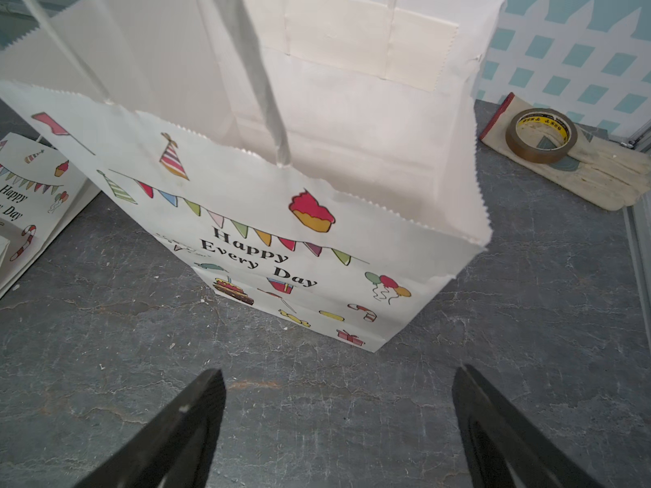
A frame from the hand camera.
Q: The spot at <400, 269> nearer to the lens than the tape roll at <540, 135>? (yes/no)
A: yes
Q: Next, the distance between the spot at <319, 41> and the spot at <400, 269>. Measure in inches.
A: about 7.3 inches
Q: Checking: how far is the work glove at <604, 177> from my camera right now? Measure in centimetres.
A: about 40.6 centimetres
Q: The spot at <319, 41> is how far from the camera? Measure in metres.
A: about 0.209 metres
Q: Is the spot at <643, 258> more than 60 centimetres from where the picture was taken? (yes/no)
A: no
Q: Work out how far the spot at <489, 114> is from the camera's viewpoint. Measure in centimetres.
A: about 49.0 centimetres
